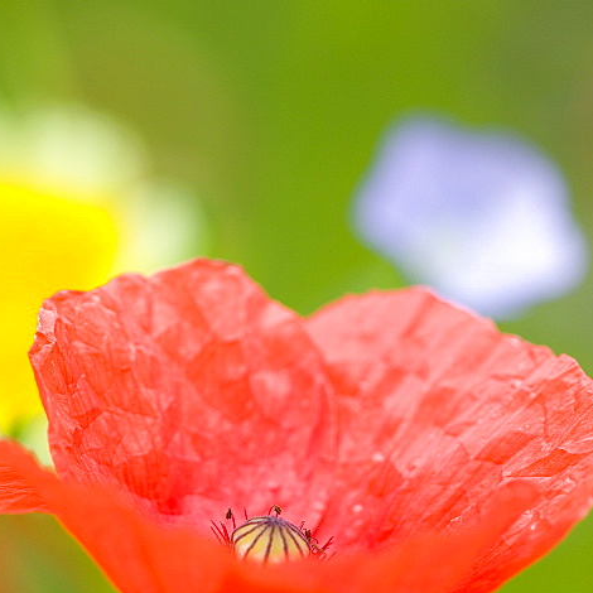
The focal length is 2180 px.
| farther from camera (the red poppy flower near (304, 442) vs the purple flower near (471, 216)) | the purple flower |
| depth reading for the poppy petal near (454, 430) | 184 mm |
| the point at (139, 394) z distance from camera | 183 mm |
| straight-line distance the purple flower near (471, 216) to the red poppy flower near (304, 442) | 86 mm |
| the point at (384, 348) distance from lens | 189 mm |
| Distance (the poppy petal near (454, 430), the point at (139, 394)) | 27 mm |
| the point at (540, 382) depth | 180 mm |
